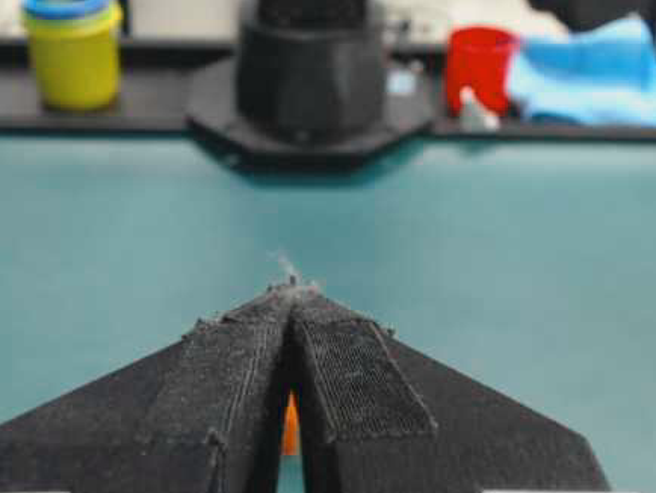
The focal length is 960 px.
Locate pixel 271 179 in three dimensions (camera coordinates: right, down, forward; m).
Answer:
(-0.046, -0.054, 0.777)

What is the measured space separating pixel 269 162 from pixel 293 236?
0.306 feet

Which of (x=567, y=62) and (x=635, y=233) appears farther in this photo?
(x=567, y=62)

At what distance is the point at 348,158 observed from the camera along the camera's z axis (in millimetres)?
766

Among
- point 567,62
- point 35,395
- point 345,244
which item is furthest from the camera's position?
point 567,62

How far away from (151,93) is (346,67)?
0.236m

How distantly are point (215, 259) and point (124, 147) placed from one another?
8.02 inches

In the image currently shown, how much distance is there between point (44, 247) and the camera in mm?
675

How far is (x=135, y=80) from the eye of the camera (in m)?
0.917

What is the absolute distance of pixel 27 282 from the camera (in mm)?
636

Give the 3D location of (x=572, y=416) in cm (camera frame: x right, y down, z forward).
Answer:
(13.5, 9.4, 53.4)

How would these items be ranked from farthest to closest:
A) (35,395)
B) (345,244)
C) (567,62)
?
(567,62) > (345,244) > (35,395)

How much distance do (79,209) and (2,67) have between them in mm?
304

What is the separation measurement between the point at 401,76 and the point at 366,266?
0.279 meters

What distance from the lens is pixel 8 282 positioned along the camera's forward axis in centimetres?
63.5

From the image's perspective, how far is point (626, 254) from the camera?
2.261 feet

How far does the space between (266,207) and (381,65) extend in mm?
148

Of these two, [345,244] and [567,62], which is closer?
[345,244]

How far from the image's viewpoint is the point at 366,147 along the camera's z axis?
30.21 inches

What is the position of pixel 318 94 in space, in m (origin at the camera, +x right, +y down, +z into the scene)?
(-0.008, -0.117, 0.747)

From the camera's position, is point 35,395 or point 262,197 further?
point 262,197

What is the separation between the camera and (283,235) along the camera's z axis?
701 millimetres

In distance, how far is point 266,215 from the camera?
726 millimetres
